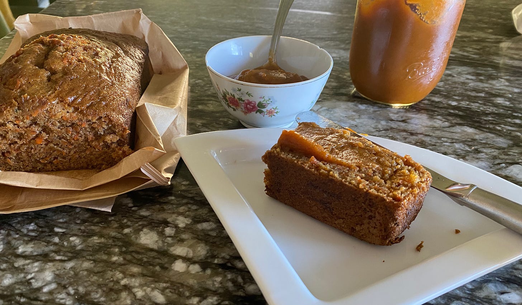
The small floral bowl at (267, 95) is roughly 10 cm across.
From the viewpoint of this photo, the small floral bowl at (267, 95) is 41 cm away.
